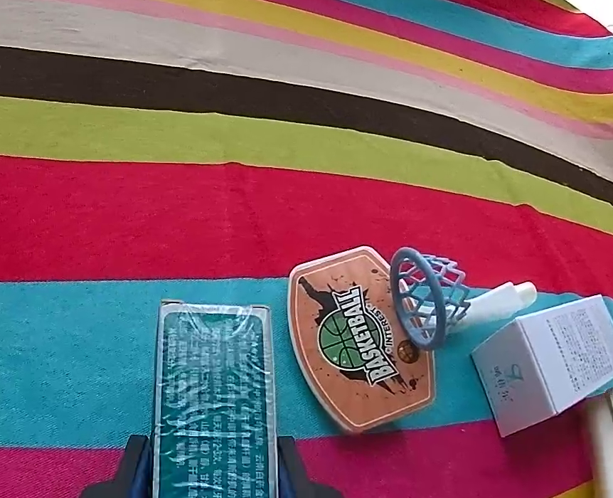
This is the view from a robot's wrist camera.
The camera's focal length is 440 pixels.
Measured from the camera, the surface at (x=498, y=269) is 232 mm away.
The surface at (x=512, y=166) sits 313 mm from the camera.
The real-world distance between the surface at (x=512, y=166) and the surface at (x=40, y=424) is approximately 341 mm.
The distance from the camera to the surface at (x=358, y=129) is 265 mm.
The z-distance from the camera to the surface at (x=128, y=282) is 156 mm.
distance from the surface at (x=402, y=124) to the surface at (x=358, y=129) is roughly 42 mm
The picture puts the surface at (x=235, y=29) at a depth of 296 mm.
